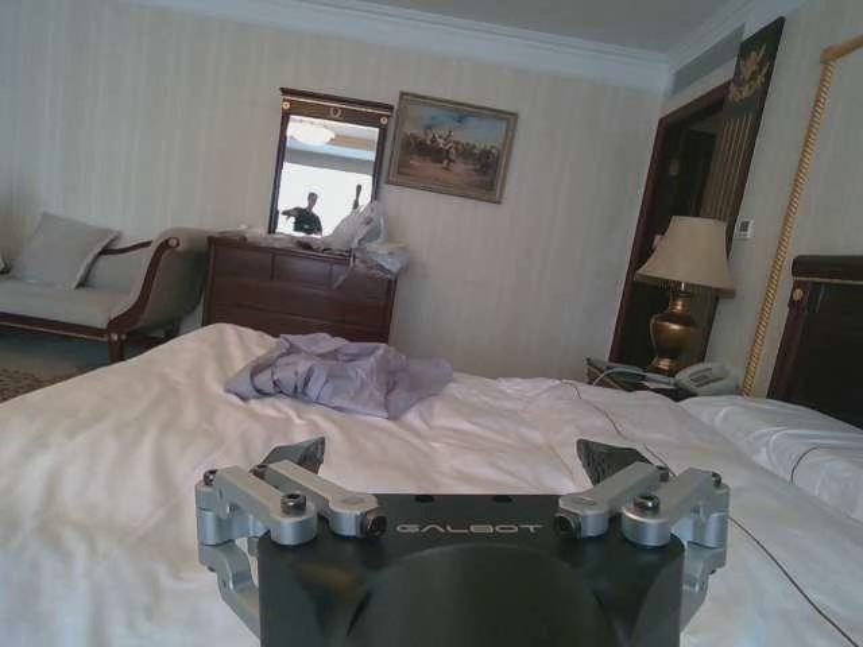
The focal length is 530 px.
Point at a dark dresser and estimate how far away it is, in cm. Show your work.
Location: (298, 286)
Edges: (208, 280), (392, 307)
Apparent span = √((392 − 208)² + (307 − 280)²) = 186 px
Real span ≈ 112.9 cm
Distance from the camera = focal length × real span / apparent span = 530 × 112.9 / 186 = 321.7 cm
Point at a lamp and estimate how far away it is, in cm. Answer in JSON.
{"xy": [687, 289], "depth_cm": 238.6}
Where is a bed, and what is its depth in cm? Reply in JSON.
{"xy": [109, 446], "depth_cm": 80.7}
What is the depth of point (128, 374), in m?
1.18
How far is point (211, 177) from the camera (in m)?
3.57
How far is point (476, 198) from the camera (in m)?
3.60
